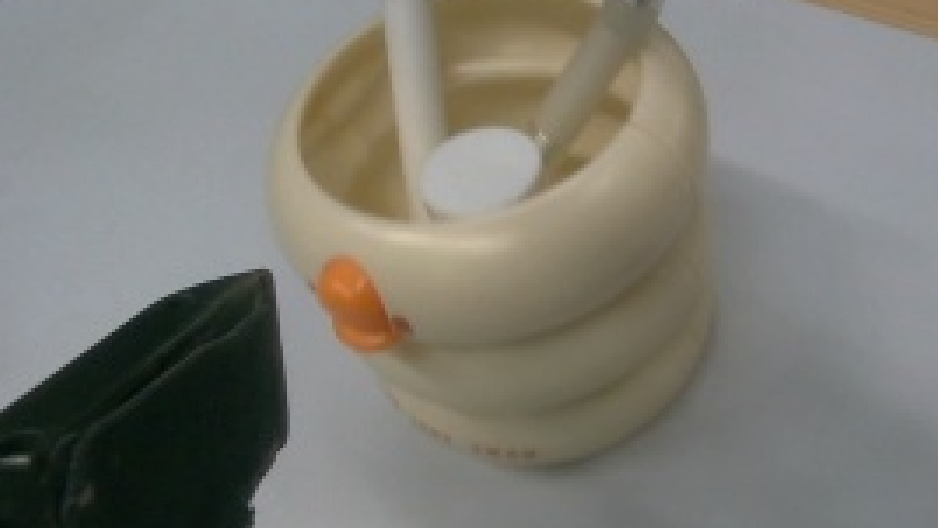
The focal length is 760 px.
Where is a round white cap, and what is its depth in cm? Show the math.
Location: (474, 173)
Endpoints: (425, 171), (537, 171)
Apparent size = 537 - 425 = 112 px
True size ~ 2.3 cm
Depth = focal length * true size / apparent size = 760 * 2.3 / 112 = 15.6 cm
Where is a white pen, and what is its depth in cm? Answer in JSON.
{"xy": [404, 33], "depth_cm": 18.0}
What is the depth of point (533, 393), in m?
0.175
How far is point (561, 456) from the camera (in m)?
0.202
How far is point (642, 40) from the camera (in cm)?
16.2
